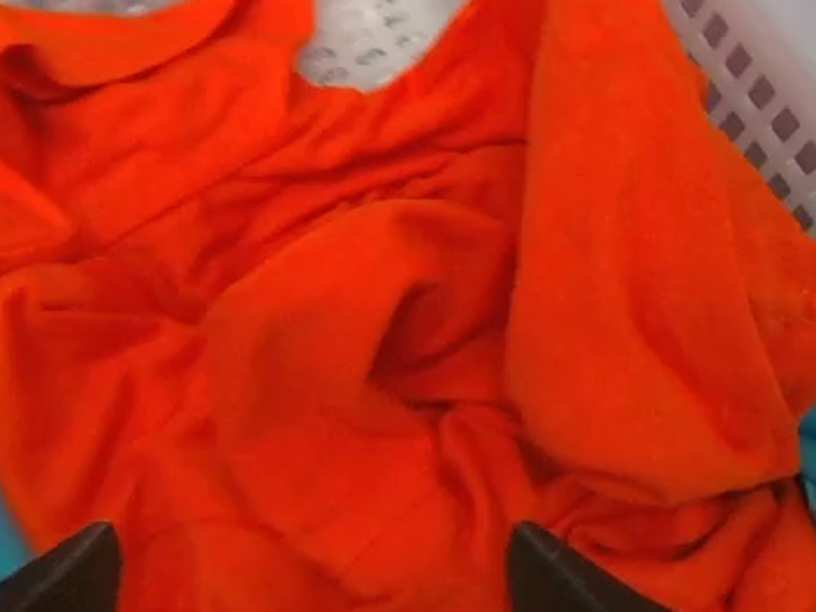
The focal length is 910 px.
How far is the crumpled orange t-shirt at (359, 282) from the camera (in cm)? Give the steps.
True span ≈ 19.7 cm
Endpoints: (1, 478), (700, 96)
Span in the image = √((700 − 1)² + (478 − 96)²) = 797 px
Distance = focal length × true span ÷ span in the image = 910 × 19.7 ÷ 797 = 22.5 cm
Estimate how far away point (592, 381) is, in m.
0.207
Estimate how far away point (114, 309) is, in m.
0.279
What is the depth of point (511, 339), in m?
0.216
